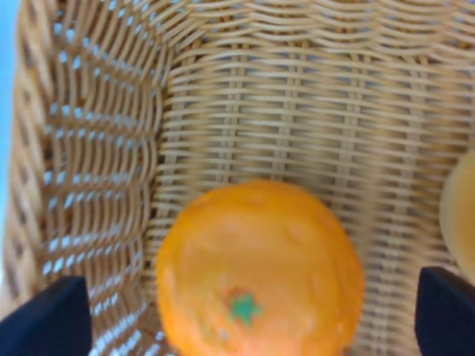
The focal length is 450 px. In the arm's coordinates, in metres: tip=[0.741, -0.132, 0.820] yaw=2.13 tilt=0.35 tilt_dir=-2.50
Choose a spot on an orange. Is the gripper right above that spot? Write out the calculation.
Orange: pixel (260, 271)
Where the gripper would land: (253, 280)
Gap right in the image ≈ 0.002 m
Gap up in the image ≈ 0.003 m
Image right, in the arm's axes = (cos(yaw), sin(yaw)) = (cos(2.13), sin(2.13)) = (-0.531, 0.848)
Image up, in the arm's axes = (-sin(yaw), cos(yaw)) = (-0.848, -0.531)
Move = gap right × image right + gap up × image up = 0.002 × (-0.531, 0.848) + 0.003 × (-0.848, -0.531) = (-0.004, 0.000) m
Target = tip + move = (0.741, -0.132) + (-0.004, 0.000) = (0.737, -0.132) m
Distance to move = √((-0.004)² + 0.000²) = 0.004 m
Lined up (within 0.02 m)? 0.004 < 0.02, so yes
